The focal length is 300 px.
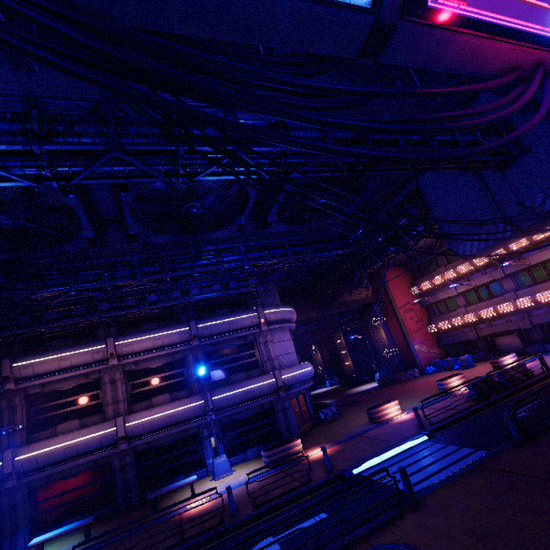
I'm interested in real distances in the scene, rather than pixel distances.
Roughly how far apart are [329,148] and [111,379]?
19772 millimetres

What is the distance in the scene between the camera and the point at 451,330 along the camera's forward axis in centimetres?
3300

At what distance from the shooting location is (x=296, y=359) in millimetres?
23433

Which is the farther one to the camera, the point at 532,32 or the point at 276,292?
the point at 276,292

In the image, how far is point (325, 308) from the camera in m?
33.5

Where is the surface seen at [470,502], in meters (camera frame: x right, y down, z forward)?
(5.31, 6.21, 8.12)

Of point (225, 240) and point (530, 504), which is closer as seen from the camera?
point (530, 504)

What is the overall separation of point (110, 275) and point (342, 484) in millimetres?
12956

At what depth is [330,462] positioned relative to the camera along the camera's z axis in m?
14.2

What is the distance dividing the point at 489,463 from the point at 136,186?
14740 mm

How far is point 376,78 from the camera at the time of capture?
5.14m

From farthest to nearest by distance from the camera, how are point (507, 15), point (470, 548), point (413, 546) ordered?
1. point (413, 546)
2. point (470, 548)
3. point (507, 15)

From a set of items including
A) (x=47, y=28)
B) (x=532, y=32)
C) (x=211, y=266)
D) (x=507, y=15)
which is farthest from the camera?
(x=211, y=266)

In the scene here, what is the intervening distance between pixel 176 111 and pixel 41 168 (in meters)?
4.85

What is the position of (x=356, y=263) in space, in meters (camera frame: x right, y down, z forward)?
(6.45, -0.90, 23.71)

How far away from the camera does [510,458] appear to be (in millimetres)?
9821

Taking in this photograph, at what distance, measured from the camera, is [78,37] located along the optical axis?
2.34m

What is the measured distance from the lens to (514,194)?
11504mm

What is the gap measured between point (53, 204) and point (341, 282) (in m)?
22.8

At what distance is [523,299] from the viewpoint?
25409mm

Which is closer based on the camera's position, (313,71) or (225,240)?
(313,71)

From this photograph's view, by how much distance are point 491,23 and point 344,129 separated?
12.0 feet

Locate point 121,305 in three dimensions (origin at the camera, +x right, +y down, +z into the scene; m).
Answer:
(-8.77, 1.75, 16.93)
